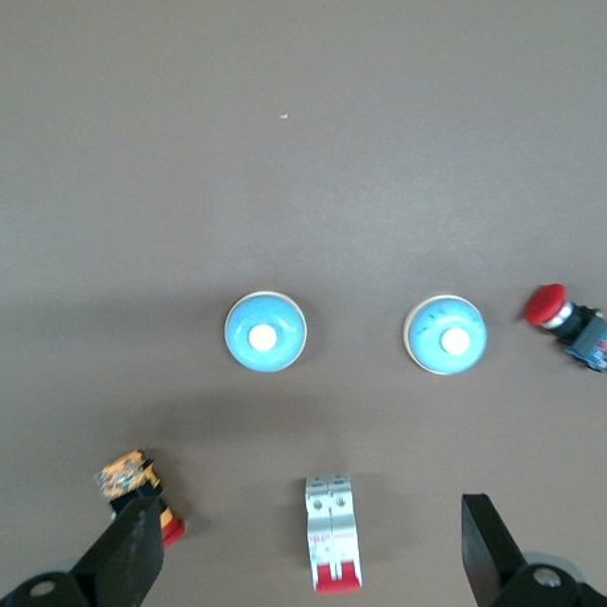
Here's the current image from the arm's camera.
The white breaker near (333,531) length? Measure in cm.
8
